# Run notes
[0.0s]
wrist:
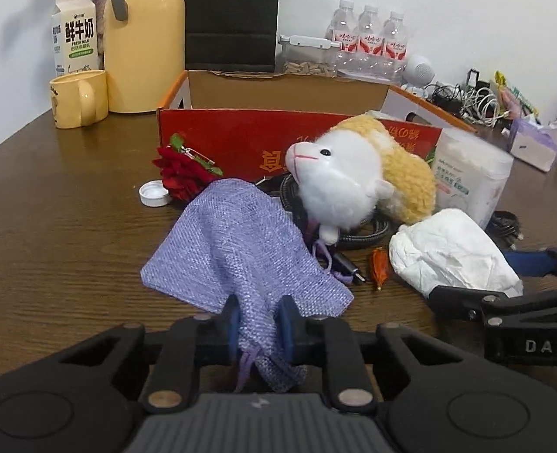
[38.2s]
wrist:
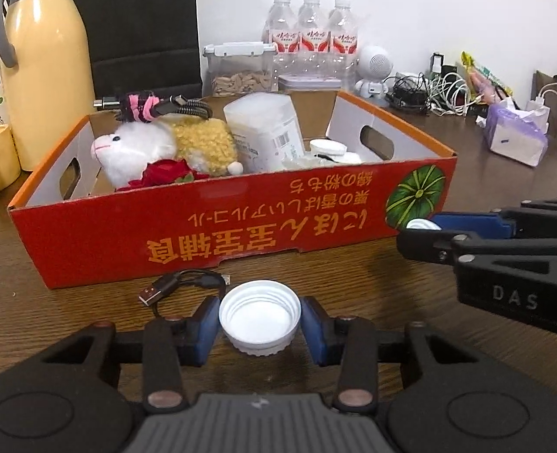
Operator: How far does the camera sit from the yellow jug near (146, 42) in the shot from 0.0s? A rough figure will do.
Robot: 16 in
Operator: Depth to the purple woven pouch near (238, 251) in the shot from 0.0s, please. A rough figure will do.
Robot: 6 in
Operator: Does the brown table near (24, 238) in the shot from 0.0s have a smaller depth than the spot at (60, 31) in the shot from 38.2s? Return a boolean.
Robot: True
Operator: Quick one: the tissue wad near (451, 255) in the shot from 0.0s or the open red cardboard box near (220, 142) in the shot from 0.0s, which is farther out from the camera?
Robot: The open red cardboard box
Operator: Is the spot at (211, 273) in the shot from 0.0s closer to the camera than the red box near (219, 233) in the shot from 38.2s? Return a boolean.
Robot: True
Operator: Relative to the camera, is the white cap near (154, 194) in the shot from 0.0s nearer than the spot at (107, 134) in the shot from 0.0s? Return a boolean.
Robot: True
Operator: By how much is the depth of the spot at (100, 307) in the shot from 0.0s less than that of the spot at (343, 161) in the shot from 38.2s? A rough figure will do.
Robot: 7 in
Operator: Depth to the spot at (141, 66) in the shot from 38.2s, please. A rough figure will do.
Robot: 18 in
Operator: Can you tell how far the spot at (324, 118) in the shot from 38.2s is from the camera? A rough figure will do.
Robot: 16 in
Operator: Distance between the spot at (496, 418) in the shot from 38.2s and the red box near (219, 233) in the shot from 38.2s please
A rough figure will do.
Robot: 7 in
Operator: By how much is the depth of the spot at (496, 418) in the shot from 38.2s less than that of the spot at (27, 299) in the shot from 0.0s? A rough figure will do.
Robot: 4 in
